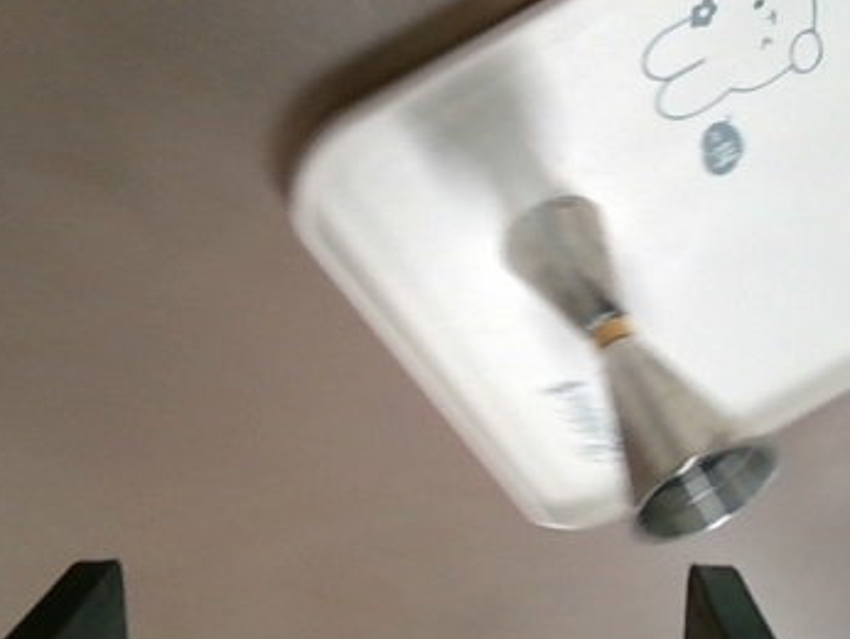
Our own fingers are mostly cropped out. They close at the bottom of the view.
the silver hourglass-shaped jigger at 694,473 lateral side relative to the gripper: right
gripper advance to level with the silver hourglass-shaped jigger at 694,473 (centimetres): 11.2
